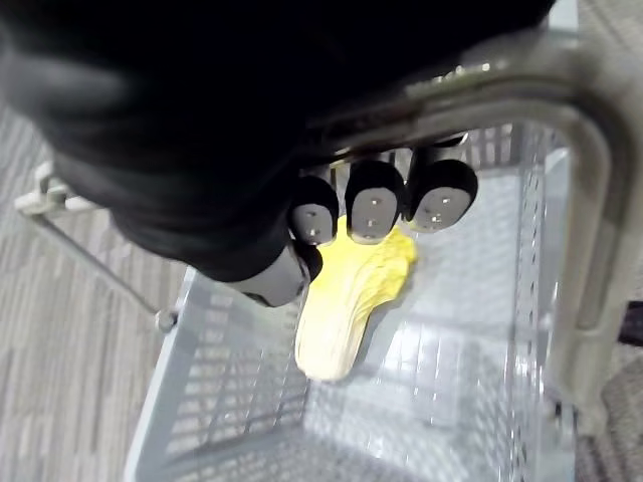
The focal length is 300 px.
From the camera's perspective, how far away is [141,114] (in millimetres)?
45

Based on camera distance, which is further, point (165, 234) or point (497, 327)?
point (497, 327)

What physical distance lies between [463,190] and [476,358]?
28.0 cm

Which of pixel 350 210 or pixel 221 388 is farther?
pixel 221 388

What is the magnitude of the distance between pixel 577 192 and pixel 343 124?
0.05 meters

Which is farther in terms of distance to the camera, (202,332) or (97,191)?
(202,332)

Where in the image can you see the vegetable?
(352, 291)

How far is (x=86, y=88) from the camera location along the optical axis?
0.04m

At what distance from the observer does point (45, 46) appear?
0.04 m

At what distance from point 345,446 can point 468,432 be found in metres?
0.13

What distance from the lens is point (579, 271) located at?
0.07 meters

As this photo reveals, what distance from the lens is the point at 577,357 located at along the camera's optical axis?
0.09m

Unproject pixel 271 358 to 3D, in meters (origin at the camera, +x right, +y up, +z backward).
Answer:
(-0.046, -0.117, -0.333)

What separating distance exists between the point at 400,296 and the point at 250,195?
32.1 centimetres

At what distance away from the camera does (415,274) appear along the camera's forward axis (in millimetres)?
355

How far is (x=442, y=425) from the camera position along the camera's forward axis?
0.31 meters

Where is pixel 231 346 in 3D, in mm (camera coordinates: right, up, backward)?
(-79, -90, -291)

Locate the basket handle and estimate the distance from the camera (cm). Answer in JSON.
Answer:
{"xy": [593, 231], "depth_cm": 6.4}

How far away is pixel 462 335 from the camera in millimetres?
321
